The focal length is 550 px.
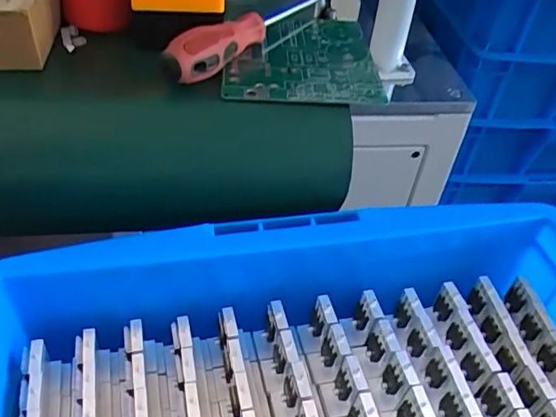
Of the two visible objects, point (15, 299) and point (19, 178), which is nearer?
point (15, 299)

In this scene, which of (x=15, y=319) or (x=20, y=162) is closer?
(x=15, y=319)

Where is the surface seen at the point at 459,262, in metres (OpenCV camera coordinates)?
(0.140, 0.042, 0.435)

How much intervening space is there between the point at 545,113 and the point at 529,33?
0.138m

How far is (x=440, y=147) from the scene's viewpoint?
0.671 m

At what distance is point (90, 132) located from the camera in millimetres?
396

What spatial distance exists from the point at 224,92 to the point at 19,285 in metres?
0.193

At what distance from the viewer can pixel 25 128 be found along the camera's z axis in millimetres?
392

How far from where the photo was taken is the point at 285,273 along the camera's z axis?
39.0cm

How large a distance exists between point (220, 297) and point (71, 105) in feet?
0.584

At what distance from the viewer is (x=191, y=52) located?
394mm

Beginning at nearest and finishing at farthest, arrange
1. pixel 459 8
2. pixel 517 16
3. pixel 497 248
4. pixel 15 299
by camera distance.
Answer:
pixel 15 299 → pixel 497 248 → pixel 517 16 → pixel 459 8

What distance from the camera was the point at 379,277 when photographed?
414 millimetres

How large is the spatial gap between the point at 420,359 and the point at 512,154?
63.6cm

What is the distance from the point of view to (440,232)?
41.0 centimetres

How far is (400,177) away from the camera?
70.1 cm

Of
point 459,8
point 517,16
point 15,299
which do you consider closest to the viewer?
point 15,299

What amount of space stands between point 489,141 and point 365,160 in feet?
1.104

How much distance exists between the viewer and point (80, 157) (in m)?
0.400

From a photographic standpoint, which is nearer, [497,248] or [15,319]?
[15,319]

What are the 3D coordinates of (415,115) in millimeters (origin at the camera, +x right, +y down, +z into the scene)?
(151, -103, 626)

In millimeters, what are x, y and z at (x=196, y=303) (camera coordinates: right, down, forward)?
(-57, 67, 386)

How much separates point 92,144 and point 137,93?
0.053 metres
